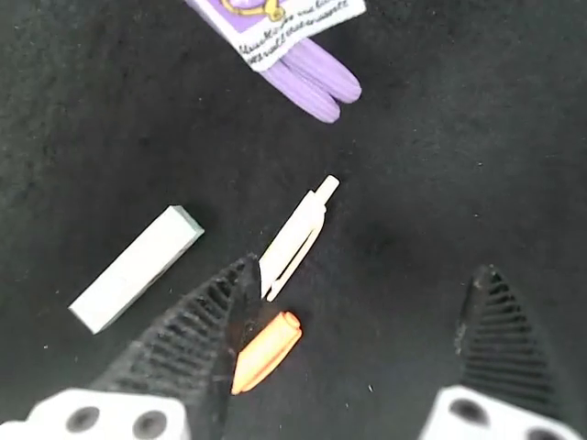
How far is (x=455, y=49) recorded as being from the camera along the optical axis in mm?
179

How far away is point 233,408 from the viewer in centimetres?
18.8

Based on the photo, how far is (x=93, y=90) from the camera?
7.06 inches

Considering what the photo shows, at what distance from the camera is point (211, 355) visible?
0.309 feet

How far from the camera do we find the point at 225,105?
0.589 ft

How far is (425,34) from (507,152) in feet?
0.20

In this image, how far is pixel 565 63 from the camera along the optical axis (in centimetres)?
17.9

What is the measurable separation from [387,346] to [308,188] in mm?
79

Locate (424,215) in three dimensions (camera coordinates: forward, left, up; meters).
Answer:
(0.182, -0.059, 0.001)

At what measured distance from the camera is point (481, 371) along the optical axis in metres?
0.09

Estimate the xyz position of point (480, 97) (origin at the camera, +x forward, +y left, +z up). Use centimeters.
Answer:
(17.9, -8.2, 5.1)

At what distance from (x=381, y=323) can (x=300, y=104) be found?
0.10m

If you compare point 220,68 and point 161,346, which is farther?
point 220,68

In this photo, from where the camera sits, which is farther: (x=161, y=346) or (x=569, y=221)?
(x=569, y=221)

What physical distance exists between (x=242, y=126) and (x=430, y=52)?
8.7cm

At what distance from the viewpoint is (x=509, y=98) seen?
0.18 m

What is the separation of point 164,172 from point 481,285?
132 mm

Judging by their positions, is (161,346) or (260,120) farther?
(260,120)

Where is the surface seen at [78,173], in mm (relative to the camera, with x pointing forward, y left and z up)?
(181, 91, 19)

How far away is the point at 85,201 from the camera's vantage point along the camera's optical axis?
0.18 m

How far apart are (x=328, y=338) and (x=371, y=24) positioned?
13.8 cm
